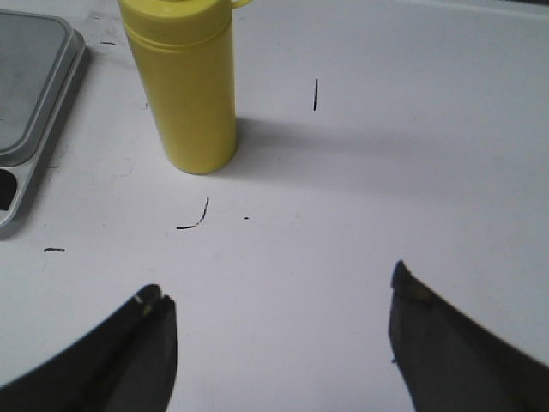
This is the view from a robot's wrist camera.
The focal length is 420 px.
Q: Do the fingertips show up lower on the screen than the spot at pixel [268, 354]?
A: No.
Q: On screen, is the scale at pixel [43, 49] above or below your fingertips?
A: The scale at pixel [43, 49] appears above the fingertips in the photo.
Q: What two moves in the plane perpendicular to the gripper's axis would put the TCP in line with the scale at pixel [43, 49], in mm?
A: You'd move 199 mm left and 60 mm up.
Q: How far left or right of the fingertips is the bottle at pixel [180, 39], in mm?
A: It comes to 53 mm left.
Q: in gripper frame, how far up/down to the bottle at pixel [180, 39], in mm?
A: Go 70 mm up.
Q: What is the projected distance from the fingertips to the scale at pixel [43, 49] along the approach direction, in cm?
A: 28.3 cm along the approach axis.
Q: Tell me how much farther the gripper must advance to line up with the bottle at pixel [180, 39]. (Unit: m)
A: Approximately 0.145 m.
